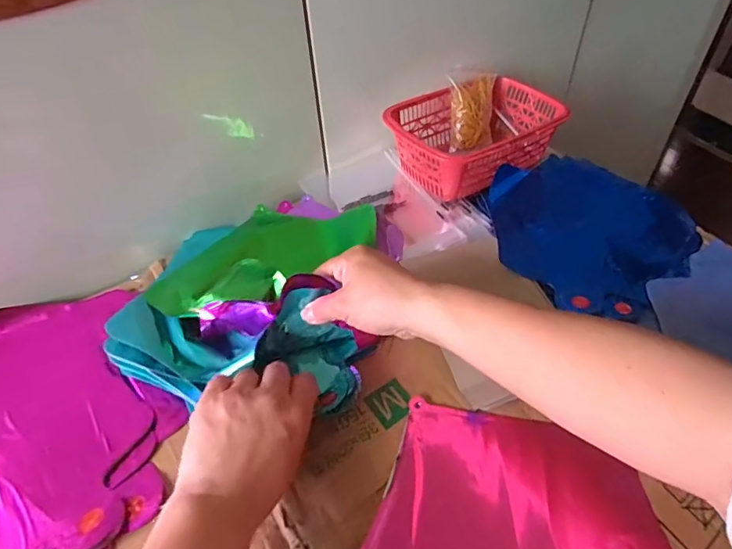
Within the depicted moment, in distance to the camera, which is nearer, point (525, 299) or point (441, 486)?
point (441, 486)

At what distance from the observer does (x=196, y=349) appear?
0.442 meters

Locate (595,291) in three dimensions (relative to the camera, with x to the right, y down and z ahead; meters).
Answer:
(0.226, 0.016, 0.460)

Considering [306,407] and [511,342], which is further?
[306,407]

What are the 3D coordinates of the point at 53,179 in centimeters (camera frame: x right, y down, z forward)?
(-36.0, -11.3, 59.1)

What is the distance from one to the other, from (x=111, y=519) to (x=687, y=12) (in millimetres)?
1431

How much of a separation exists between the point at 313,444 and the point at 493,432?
0.462 feet

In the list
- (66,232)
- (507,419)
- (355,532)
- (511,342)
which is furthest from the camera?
(66,232)

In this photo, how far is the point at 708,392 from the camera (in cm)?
24.1

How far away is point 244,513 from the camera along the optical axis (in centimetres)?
30.0

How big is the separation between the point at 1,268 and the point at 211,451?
391mm

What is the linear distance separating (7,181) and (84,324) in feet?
0.704

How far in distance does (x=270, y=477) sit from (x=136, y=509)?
0.124 meters

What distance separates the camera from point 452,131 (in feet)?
2.060

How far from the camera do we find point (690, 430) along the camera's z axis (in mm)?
246

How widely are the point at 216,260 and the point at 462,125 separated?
34.9cm

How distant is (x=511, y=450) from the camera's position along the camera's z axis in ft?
1.241

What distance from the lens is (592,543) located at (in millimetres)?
341

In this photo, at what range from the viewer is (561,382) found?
0.290 metres

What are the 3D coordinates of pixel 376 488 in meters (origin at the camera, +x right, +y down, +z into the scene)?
(0.010, 0.154, 0.366)

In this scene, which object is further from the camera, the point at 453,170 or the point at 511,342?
the point at 453,170

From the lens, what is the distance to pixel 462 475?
0.367 metres

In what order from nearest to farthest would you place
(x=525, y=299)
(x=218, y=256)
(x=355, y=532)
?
(x=355, y=532) < (x=525, y=299) < (x=218, y=256)
